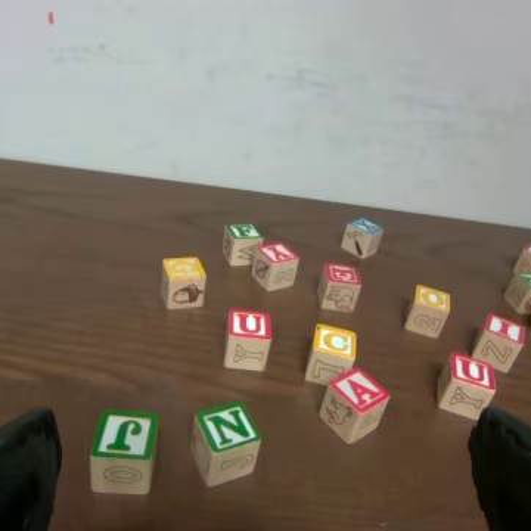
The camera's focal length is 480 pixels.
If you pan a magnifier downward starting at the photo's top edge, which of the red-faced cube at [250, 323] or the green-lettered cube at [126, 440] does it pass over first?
The red-faced cube

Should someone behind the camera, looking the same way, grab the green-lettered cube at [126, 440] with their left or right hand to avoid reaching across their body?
Left

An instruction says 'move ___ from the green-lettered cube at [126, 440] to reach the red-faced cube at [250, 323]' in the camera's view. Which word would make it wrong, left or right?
Left

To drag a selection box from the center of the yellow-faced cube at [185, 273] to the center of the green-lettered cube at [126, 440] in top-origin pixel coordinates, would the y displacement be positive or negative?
Positive

